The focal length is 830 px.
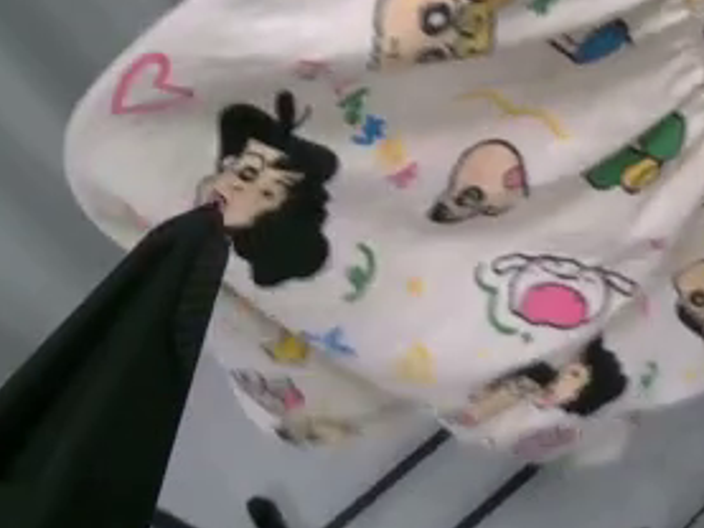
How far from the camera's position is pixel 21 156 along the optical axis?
1.330 m

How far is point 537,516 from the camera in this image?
1.188 meters

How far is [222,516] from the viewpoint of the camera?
140.3 centimetres

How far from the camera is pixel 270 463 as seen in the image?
4.677ft

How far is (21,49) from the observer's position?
1.215 m

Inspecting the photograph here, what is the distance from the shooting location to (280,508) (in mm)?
1369

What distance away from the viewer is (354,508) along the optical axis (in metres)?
1.303

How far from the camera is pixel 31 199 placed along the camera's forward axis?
1.370 m

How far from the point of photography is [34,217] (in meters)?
1.387
